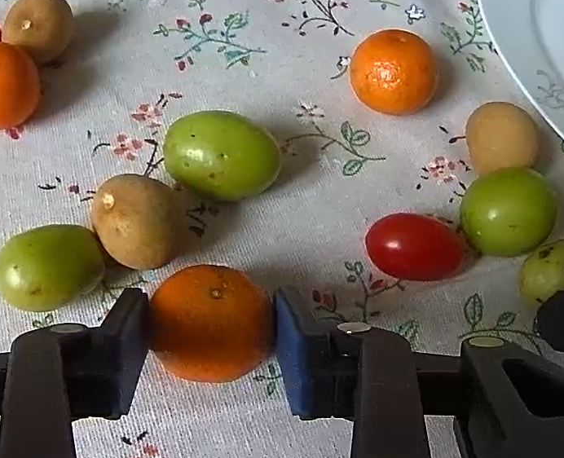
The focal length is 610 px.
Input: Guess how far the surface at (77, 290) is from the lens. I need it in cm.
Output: 15.8
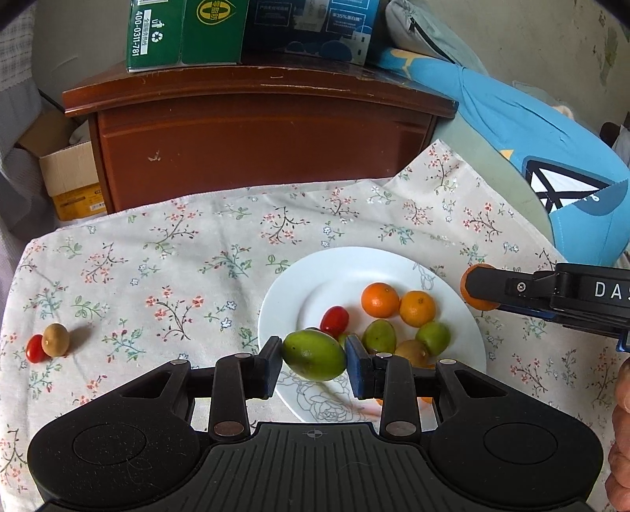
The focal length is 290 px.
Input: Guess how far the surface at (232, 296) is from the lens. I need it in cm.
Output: 25.0
